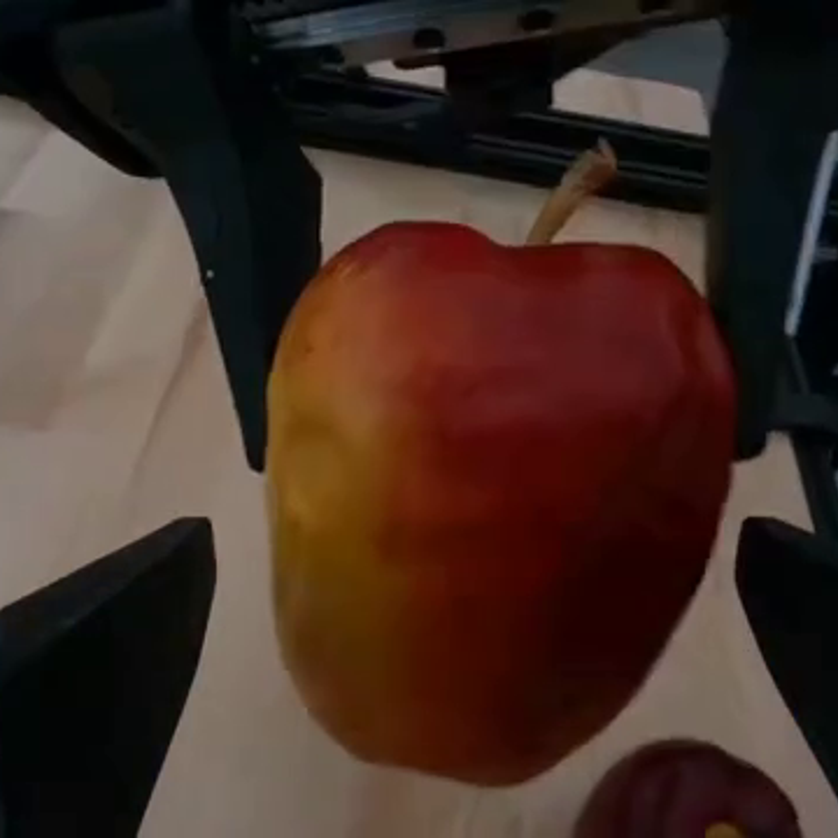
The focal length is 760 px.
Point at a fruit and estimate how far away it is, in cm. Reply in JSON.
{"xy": [501, 385], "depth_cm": 9.4}
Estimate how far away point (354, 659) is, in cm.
10.8
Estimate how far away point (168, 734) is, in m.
0.093
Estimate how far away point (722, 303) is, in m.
0.112
